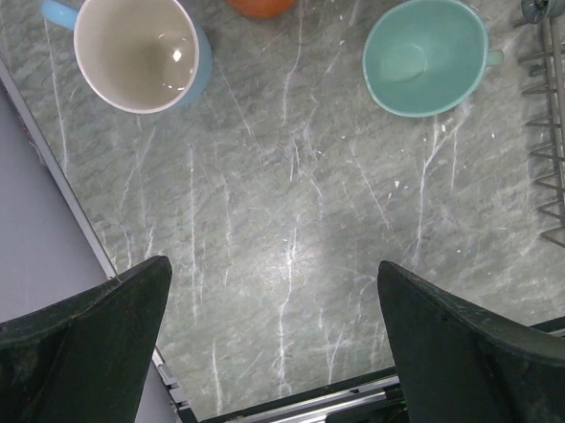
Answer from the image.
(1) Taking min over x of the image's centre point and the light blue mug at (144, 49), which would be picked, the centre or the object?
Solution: The object
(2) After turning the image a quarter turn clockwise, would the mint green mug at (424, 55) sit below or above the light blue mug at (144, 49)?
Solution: Below
